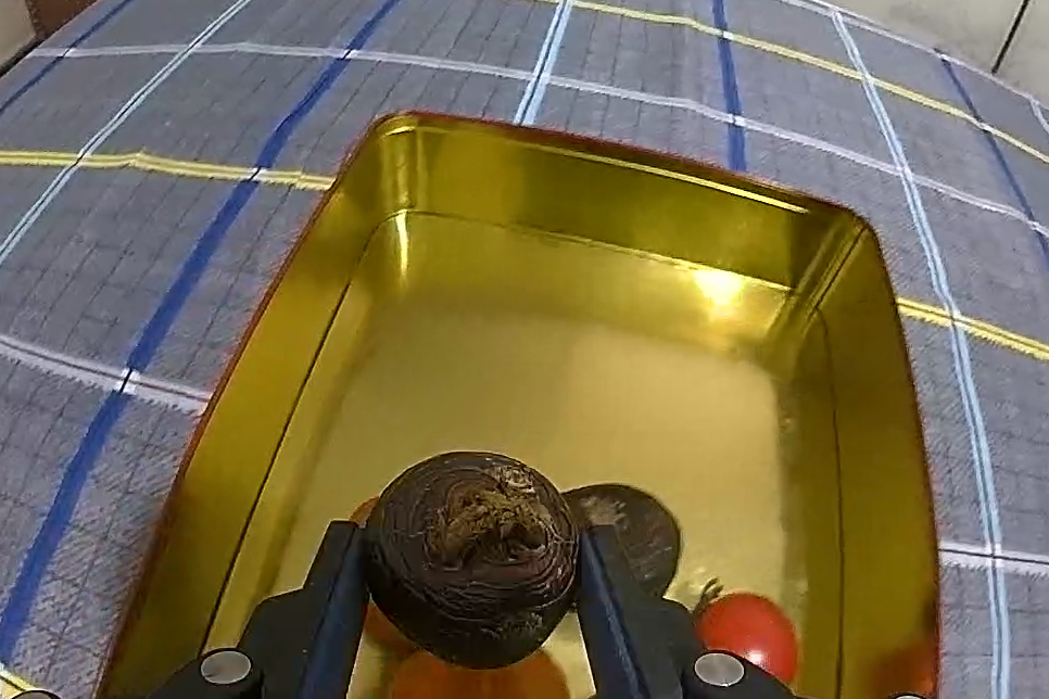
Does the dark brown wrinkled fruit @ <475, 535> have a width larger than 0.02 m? yes
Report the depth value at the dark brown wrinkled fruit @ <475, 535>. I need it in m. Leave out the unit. 0.103
